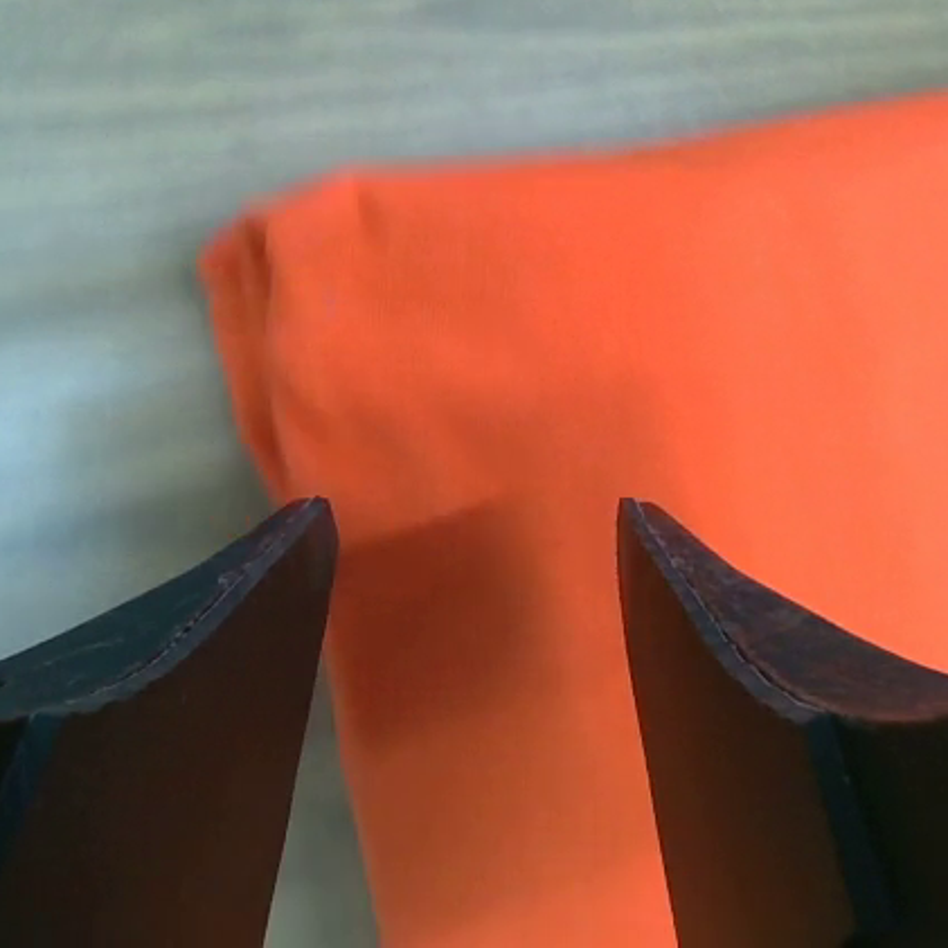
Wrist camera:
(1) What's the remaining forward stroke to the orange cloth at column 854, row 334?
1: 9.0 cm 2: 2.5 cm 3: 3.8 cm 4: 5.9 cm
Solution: 4
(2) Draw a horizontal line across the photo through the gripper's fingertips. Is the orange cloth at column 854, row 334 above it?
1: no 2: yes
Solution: 2
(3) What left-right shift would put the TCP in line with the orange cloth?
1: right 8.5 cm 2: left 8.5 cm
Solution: 1
